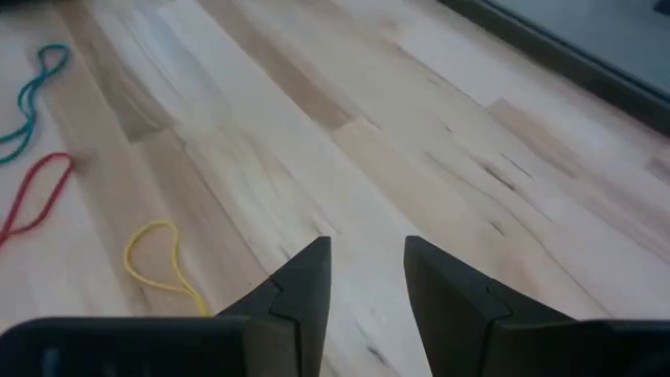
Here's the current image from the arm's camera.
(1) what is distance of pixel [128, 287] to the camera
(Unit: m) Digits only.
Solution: 0.208
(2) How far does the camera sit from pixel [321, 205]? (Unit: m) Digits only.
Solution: 0.242
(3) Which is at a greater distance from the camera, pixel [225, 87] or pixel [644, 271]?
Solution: pixel [225, 87]
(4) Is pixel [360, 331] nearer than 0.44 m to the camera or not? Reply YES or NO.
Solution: YES
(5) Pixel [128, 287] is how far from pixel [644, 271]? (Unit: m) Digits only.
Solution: 0.327
